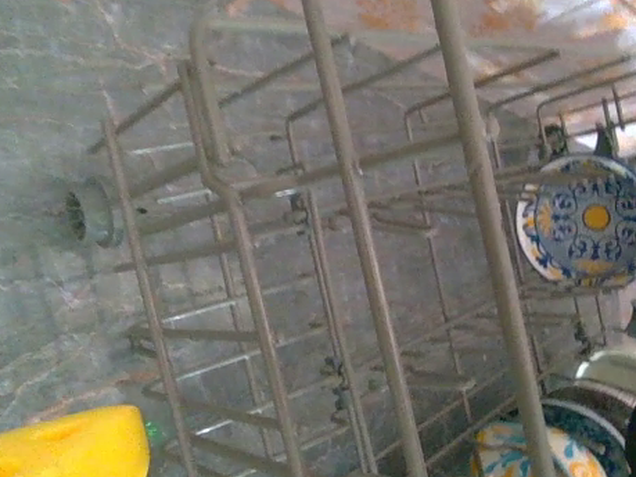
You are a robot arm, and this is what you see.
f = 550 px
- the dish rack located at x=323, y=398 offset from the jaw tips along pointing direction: 21cm
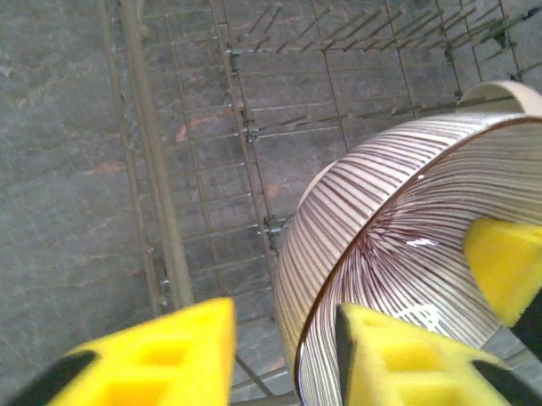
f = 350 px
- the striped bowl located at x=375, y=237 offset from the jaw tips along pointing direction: 5cm
